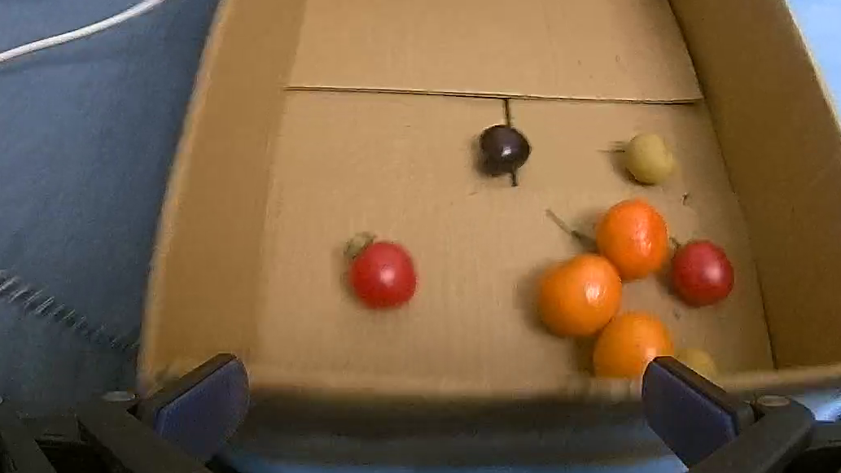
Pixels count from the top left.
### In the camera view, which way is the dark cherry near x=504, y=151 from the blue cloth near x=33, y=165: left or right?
Right

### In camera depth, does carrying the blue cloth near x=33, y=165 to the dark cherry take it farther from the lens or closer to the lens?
Farther

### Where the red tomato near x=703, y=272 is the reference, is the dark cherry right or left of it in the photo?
Left

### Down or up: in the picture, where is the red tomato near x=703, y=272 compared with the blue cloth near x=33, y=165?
Down

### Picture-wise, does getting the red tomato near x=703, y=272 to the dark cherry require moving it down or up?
Up

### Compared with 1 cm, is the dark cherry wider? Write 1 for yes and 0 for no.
1

